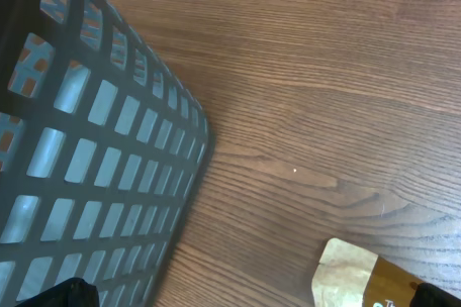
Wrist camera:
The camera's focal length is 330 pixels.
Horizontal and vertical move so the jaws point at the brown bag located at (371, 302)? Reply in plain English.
The sideways and vertical offset from the gripper's axis to the brown bag located at (371, 302) is 95 millimetres right and 124 millimetres down.

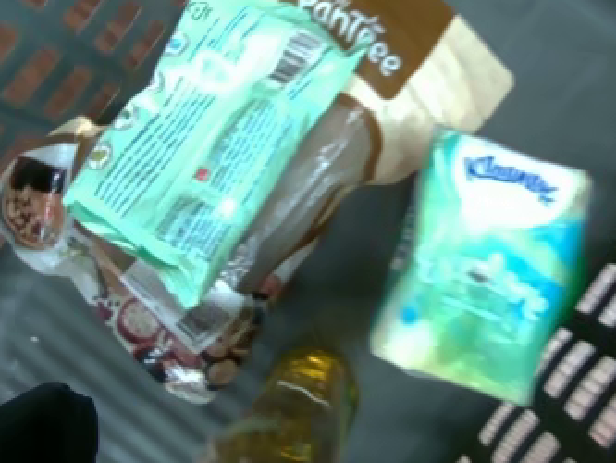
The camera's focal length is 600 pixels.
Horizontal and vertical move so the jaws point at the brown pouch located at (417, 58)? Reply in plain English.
The sideways and vertical offset from the gripper's axis to the brown pouch located at (417, 58) is 20 millimetres right and 15 millimetres up.

